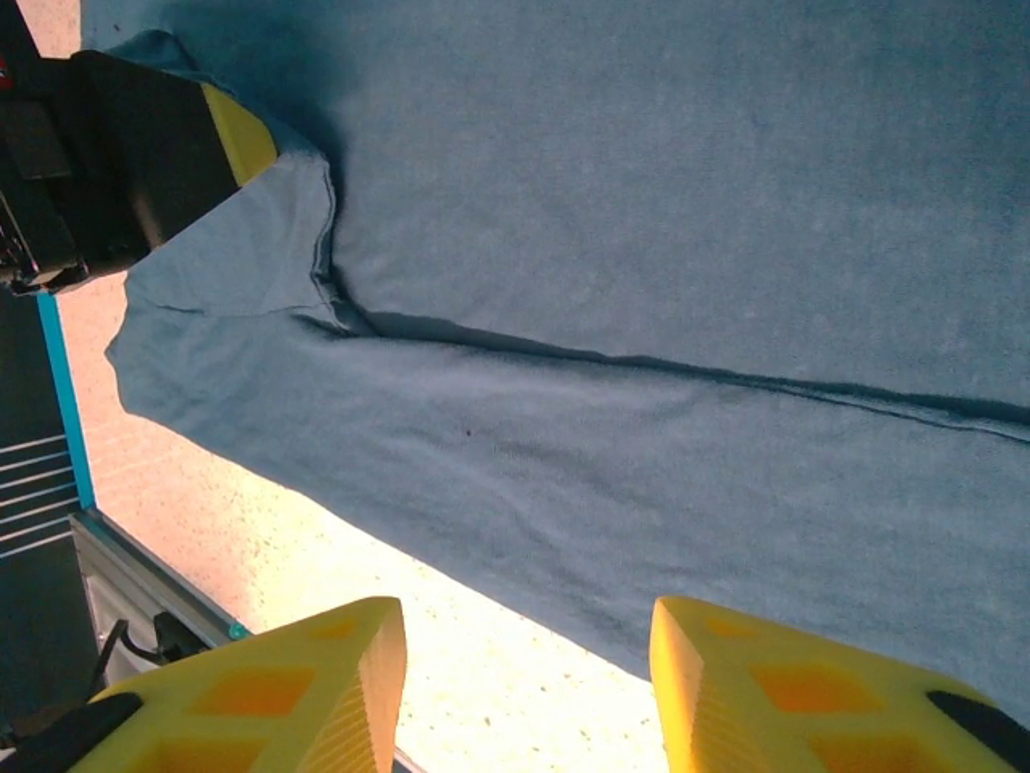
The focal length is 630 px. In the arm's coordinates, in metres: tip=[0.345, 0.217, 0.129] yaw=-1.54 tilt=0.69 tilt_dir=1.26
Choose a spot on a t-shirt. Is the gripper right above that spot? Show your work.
T-shirt: at (644, 242)
Where the gripper would land: (771, 432)
Gap right in the picture ~ -0.042 m
Gap up in the picture ~ 0.053 m
Picture right, in the arm's axes = (cos(yaw), sin(yaw)) = (cos(-1.54), sin(-1.54)) = (0.031, -1.000)
Picture up, in the arm's axes = (-sin(yaw), cos(yaw)) = (1.000, 0.031)
Move = gap right * picture right + gap up * picture up = -0.042 * (0.031, -1.000) + 0.053 * (1.000, 0.031) = (0.052, 0.044) m
Goal = tip + move = (0.345, 0.217) + (0.052, 0.044) = (0.397, 0.261) m
Distance to move = sqrt(0.052**2 + 0.044**2) = 0.068 m
Lined up (within 0.02 m)? 0.068 >= 0.02, so no
